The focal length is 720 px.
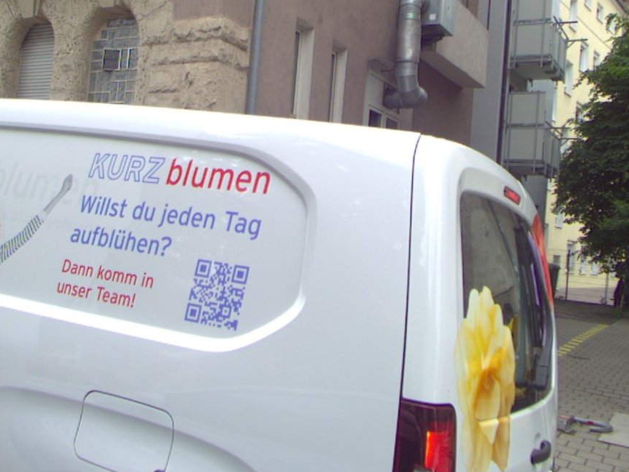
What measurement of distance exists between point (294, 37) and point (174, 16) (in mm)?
1578

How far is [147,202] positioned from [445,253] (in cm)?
81

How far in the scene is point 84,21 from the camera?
28.0ft

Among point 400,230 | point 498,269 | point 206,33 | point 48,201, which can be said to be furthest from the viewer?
point 206,33

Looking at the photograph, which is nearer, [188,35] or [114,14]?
[188,35]

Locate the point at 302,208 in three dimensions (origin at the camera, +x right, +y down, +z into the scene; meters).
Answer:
(-0.03, -0.07, 1.76)

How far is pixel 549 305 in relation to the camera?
217 cm

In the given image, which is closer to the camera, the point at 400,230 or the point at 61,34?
the point at 400,230

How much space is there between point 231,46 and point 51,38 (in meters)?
3.14

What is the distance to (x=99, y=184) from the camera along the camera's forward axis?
6.58 feet

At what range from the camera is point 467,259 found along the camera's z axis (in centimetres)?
162

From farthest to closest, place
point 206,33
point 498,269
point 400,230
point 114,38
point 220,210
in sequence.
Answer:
1. point 114,38
2. point 206,33
3. point 498,269
4. point 220,210
5. point 400,230

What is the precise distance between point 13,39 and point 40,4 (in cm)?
75

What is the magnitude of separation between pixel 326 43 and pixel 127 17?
8.69 feet

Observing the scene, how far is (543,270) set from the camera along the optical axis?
217cm

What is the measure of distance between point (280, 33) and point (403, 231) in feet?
24.3

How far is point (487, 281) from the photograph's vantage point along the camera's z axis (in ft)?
5.83

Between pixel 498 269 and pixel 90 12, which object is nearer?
pixel 498 269

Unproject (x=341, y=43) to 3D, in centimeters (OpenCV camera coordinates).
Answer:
(36, -257, 985)

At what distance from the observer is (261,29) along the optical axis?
312 inches

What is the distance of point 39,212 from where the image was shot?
208 centimetres

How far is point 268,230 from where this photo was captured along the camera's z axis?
1768 mm

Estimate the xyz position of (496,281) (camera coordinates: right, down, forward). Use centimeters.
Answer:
(45, 11, 184)
